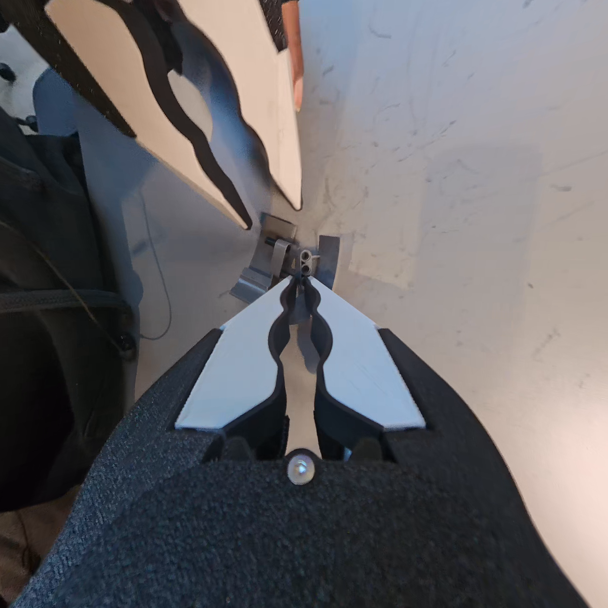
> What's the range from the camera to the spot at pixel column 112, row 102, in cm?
10.5 cm.
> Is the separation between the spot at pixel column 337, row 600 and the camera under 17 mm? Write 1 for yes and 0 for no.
0
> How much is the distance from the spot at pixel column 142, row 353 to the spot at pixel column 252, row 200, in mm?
159 mm.
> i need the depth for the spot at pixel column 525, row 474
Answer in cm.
12.9 cm.
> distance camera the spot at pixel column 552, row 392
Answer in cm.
12.3 cm.
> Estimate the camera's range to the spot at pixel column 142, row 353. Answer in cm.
21.9 cm.
